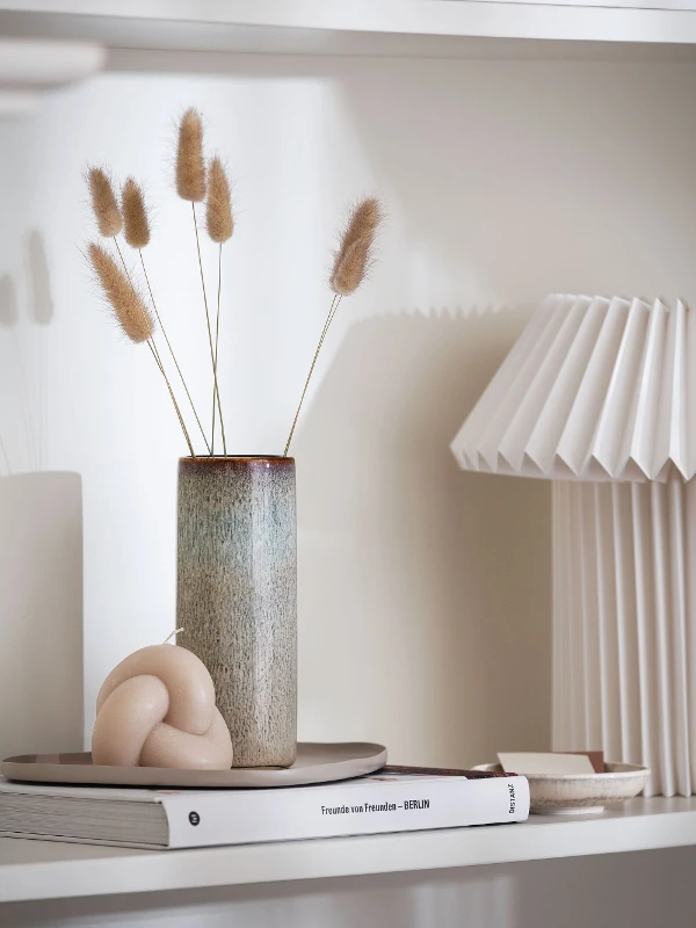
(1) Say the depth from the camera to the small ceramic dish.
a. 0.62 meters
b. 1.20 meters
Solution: b. 1.20 meters
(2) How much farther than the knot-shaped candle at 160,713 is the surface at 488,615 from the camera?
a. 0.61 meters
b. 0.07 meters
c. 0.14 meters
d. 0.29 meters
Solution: d. 0.29 meters
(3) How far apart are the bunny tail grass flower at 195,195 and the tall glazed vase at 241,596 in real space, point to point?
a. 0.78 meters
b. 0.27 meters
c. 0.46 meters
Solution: b. 0.27 meters
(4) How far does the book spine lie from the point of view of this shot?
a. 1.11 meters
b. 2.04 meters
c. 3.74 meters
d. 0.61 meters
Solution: a. 1.11 meters
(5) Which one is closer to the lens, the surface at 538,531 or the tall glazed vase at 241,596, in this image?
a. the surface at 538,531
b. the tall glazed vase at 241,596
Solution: b. the tall glazed vase at 241,596
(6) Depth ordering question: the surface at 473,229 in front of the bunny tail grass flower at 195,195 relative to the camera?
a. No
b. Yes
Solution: a. No
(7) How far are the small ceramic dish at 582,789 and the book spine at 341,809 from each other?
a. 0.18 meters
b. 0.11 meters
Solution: a. 0.18 meters
